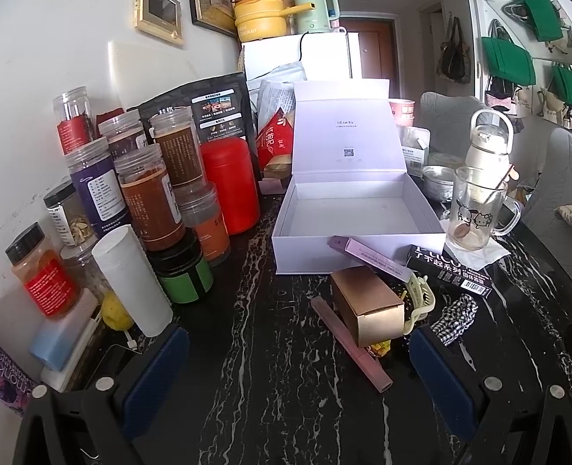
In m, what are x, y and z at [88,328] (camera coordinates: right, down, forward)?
(-0.252, 0.117, 0.256)

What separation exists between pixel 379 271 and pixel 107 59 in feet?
1.894

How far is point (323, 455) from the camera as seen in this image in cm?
15.6

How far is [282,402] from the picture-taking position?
8.00 inches

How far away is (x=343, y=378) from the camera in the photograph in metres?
0.217

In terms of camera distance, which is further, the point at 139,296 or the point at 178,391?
the point at 139,296

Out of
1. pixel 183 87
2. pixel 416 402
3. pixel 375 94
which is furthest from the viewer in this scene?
pixel 375 94

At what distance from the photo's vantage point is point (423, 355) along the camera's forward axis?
87mm

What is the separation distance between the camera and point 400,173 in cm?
46.8

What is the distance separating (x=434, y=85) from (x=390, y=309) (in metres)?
3.204

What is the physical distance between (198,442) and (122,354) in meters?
0.150

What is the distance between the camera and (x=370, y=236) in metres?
0.304

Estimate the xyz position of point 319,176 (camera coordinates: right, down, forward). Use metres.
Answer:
(0.063, -0.107, 0.500)

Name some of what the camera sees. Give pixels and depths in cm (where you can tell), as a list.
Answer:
- black carton (450, 270): 26.7 cm
- purple carton (370, 256): 26.5 cm
- gold box (367, 304): 21.3 cm
- pink stick (350, 344)
- checked scrunchie (457, 315): 22.4 cm
- pale hair clip (420, 298): 24.7 cm

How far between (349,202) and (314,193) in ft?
0.233

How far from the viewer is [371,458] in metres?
0.145

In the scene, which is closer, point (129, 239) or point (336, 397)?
point (336, 397)

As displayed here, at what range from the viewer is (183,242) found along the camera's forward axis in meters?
0.305
